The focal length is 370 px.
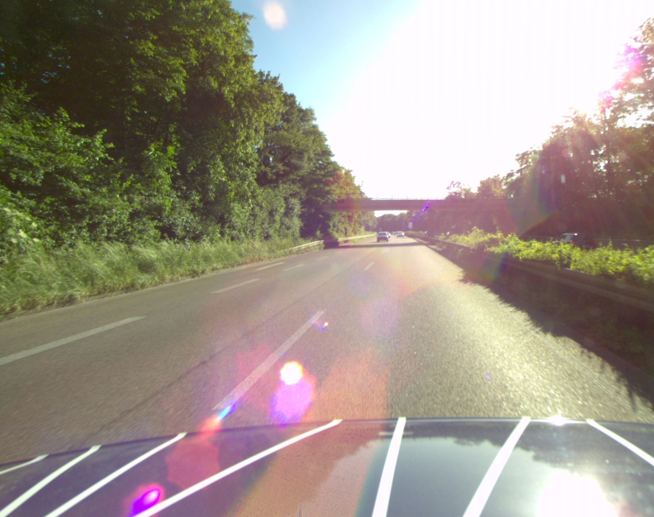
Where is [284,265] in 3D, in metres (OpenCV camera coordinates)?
(-1.95, 0.35, 20.49)

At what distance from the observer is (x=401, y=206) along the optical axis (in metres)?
52.8

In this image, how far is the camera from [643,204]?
27819 millimetres

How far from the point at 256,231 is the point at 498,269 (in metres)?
22.1

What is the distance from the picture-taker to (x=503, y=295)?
27.9ft

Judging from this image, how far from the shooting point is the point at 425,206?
172ft

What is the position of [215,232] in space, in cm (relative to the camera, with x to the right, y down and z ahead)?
(-618, -158, 2343)

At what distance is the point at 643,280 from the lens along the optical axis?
4102 millimetres

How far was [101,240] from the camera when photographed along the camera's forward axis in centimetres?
1545

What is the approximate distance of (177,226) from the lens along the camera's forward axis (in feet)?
64.6

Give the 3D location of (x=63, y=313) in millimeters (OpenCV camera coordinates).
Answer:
(-6064, 1258, 10453)

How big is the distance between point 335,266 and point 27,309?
11.1m

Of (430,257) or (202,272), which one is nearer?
(202,272)

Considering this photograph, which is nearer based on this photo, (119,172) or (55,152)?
(55,152)

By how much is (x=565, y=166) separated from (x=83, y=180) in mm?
47933

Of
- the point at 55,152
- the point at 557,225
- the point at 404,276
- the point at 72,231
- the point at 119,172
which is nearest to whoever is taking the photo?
the point at 404,276

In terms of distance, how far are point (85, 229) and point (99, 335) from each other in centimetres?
909

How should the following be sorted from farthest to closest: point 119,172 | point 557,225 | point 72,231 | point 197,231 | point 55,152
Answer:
point 557,225 > point 197,231 > point 119,172 > point 55,152 > point 72,231

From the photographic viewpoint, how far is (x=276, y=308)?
8.91m

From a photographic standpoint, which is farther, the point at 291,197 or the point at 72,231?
the point at 291,197

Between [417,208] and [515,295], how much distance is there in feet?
152

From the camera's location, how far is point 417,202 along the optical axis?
52.6m

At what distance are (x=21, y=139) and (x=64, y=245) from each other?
3.56 m
